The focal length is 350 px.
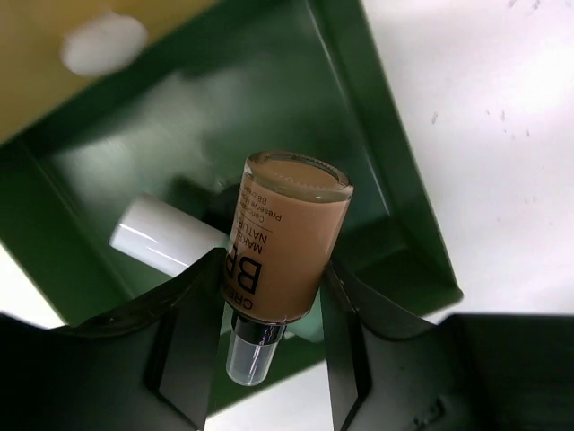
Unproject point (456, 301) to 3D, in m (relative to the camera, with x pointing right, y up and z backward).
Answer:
(0.087, -0.043, -0.181)

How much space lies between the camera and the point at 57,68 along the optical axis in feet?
0.335

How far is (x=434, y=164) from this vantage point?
9.00 inches

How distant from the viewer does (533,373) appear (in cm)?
3.1

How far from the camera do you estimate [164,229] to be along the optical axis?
162 millimetres

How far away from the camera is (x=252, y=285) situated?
0.393 ft

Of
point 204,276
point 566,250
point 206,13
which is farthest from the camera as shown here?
point 566,250

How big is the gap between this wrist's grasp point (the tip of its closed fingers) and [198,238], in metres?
0.041

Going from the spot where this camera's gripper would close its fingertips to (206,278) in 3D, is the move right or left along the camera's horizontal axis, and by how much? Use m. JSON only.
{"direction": "left", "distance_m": 0.020}

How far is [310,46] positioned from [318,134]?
0.162ft

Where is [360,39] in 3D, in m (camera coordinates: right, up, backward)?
(0.034, 0.084, -0.164)

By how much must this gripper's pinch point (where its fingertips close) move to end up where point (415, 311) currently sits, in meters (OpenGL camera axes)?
(0.075, -0.032, -0.037)

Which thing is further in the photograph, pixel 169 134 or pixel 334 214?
pixel 169 134

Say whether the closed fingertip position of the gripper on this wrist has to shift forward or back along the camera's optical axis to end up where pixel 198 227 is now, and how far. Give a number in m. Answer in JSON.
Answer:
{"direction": "forward", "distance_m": 0.021}

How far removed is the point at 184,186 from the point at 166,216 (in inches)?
2.05

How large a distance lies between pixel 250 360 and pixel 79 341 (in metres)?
0.097

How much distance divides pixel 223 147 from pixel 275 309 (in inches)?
4.67

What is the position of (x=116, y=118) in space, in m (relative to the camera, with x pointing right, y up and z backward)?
(-0.097, 0.056, -0.198)

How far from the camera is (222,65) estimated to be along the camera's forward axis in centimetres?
19.7

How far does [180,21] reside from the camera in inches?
4.89

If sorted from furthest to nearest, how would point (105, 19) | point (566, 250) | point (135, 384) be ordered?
point (566, 250), point (105, 19), point (135, 384)

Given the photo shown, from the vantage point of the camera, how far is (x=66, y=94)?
123mm

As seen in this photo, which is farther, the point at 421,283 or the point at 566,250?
the point at 566,250

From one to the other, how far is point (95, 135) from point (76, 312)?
0.097 m

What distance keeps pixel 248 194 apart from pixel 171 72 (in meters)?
0.121

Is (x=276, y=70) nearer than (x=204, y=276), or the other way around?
(x=204, y=276)

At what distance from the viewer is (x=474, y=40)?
0.210 meters
